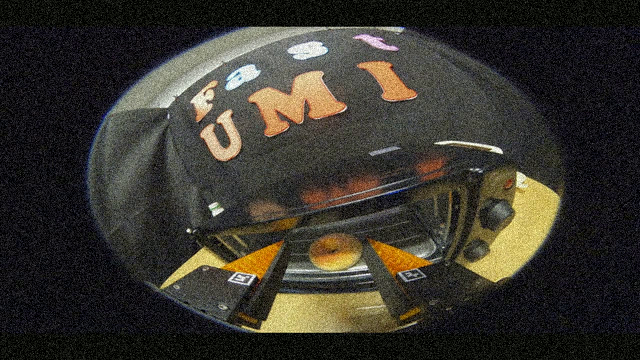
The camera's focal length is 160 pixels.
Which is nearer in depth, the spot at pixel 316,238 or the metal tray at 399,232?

The metal tray at 399,232.

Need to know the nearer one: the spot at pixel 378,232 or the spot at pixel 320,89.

The spot at pixel 378,232.

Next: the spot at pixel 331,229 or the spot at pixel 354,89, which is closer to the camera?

The spot at pixel 331,229.

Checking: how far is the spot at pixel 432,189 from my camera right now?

94 mm.

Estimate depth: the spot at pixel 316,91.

604 mm.

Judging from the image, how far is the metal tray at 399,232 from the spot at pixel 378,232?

33 mm.

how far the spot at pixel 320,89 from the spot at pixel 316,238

677 mm.

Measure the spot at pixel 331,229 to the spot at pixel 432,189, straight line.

226 mm.

